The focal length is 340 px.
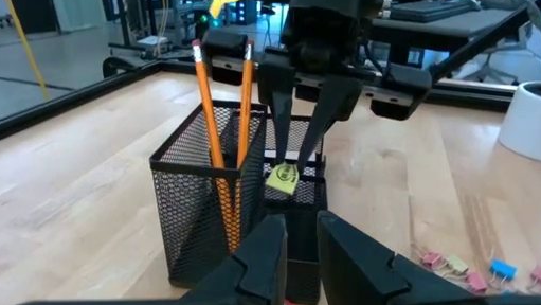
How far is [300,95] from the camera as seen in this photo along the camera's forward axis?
0.291 metres

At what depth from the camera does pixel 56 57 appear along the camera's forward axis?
444.2 centimetres

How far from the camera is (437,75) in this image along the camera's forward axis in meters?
0.589

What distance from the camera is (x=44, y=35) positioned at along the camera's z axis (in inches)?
189.63

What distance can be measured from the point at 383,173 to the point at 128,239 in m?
0.270

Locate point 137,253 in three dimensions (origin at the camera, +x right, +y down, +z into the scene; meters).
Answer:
(-0.106, 0.080, 0.267)

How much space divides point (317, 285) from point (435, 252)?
109mm

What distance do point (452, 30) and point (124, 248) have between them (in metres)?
0.987

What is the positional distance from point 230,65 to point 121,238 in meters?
0.171

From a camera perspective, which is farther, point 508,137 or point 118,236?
point 508,137

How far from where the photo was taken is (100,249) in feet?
0.887

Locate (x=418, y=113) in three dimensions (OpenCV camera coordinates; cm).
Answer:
(23.5, -6.1, 54.7)

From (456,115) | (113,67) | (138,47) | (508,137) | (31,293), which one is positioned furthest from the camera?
(138,47)

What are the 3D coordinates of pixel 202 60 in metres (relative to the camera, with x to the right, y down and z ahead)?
(-0.056, -0.076, 0.285)

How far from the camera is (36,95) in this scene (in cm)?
327.5

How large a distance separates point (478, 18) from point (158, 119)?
3.487ft

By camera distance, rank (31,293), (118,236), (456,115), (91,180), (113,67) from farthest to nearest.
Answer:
(113,67) > (456,115) > (91,180) > (118,236) > (31,293)

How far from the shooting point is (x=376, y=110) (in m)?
0.305

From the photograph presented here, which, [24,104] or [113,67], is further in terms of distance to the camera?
[24,104]

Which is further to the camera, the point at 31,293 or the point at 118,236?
the point at 118,236

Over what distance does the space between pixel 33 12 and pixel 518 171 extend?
5.839m

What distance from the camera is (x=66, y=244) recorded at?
0.274 meters

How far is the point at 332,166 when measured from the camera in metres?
0.394
